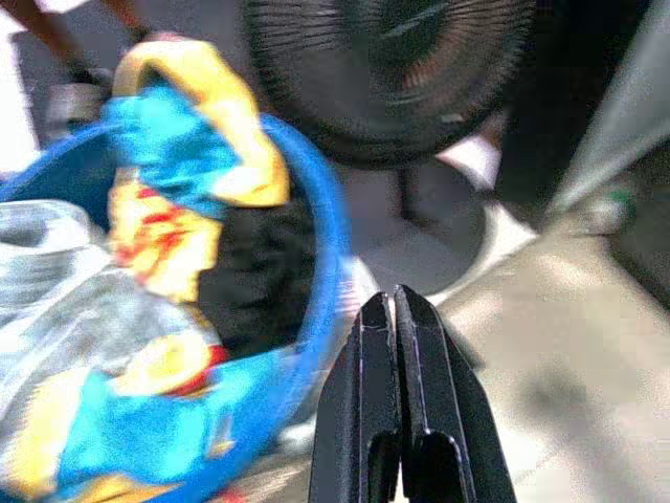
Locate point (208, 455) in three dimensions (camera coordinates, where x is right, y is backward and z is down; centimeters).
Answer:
(-7.7, -25.7, 12.2)

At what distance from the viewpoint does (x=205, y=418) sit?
272 millimetres

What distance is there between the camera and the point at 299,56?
45.5cm

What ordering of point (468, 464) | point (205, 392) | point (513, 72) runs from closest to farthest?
point (468, 464) < point (205, 392) < point (513, 72)

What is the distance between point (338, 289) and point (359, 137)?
0.33 m

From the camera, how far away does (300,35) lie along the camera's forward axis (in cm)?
44.3

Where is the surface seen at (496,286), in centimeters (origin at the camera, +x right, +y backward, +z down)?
(33.0, -87.8, 6.9)

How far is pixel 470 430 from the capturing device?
0.07 metres

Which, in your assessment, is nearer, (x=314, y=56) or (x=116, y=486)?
(x=116, y=486)

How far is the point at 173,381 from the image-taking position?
11.78 inches

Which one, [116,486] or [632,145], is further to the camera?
[632,145]

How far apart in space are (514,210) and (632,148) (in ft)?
0.90

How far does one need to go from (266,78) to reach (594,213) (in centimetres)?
73.0

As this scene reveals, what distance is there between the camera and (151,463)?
0.834 ft

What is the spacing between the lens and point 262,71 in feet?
1.49

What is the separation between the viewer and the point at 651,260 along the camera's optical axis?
796 mm

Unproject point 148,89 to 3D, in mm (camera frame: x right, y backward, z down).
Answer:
(-148, -336, -129)

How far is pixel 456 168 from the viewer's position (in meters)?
0.95

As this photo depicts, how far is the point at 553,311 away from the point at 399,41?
61.9cm

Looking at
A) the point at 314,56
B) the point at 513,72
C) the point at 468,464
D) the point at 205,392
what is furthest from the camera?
the point at 513,72

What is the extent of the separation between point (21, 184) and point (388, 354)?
381mm

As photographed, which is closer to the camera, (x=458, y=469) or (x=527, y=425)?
(x=458, y=469)

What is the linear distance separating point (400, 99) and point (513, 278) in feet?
1.70
